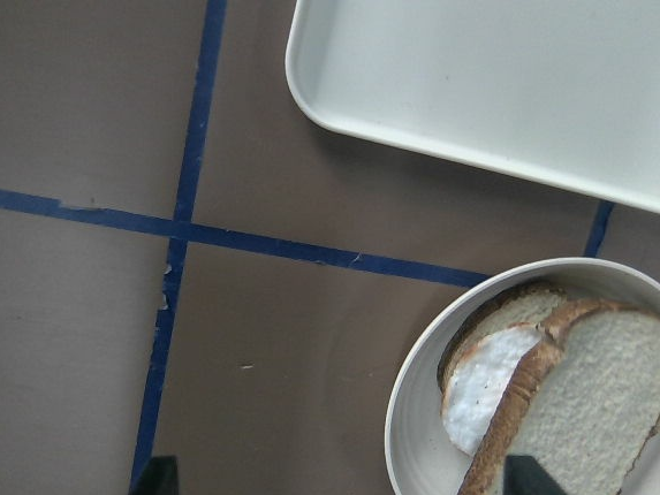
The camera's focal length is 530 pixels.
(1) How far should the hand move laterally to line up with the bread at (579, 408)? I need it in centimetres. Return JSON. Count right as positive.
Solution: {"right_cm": 14.3}
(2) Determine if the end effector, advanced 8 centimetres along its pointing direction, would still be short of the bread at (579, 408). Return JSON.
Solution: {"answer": true}
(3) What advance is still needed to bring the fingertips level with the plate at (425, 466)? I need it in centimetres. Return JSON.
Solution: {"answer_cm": 16.9}
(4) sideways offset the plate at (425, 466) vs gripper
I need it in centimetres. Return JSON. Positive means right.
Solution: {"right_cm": 6.9}
